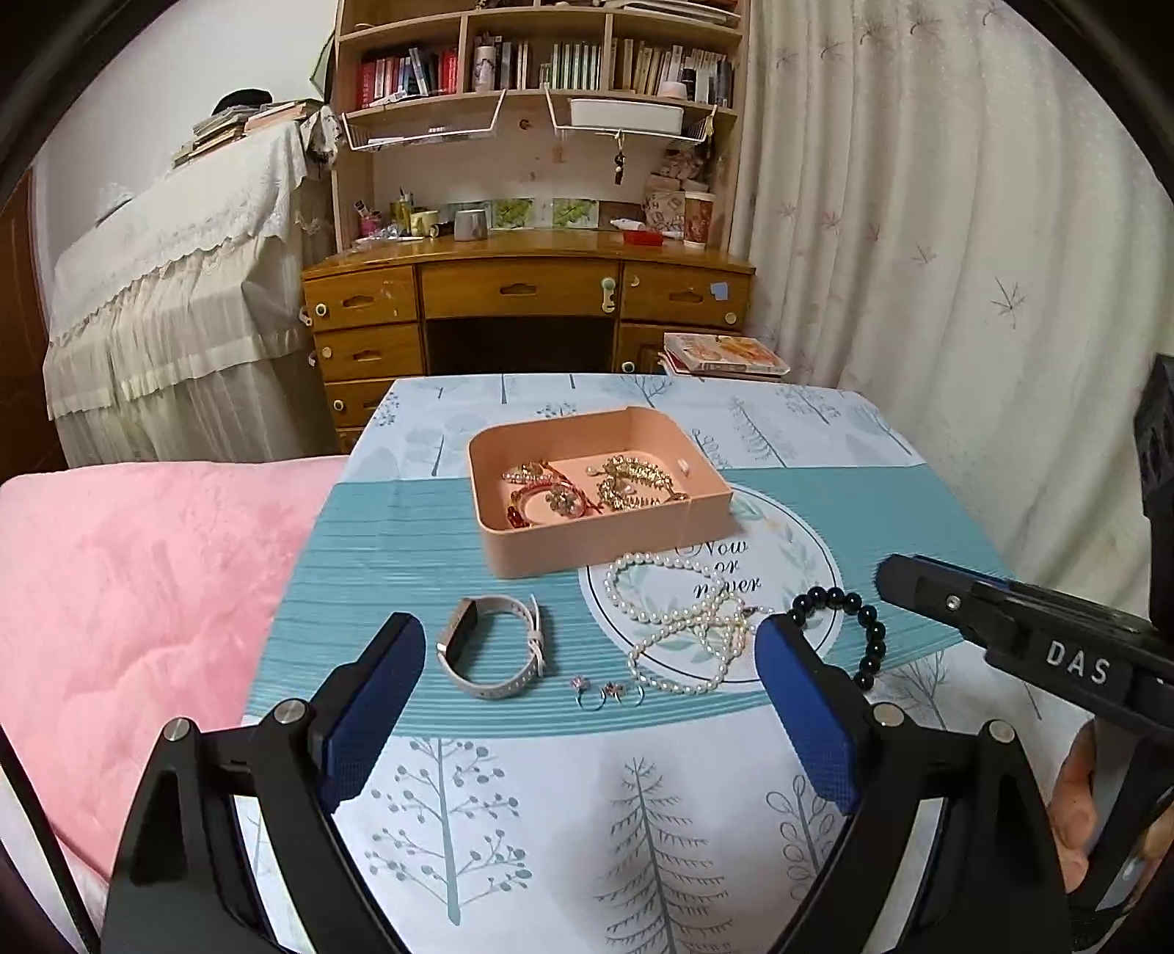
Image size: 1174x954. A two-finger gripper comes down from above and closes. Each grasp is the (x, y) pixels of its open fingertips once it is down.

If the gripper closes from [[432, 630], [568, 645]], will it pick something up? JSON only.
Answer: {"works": true}

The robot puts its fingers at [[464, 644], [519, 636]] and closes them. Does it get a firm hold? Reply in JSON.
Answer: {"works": false, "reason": "too_narrow"}

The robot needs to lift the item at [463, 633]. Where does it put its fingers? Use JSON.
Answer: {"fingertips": [[424, 664], [561, 634]]}

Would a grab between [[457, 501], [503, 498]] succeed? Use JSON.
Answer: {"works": true}

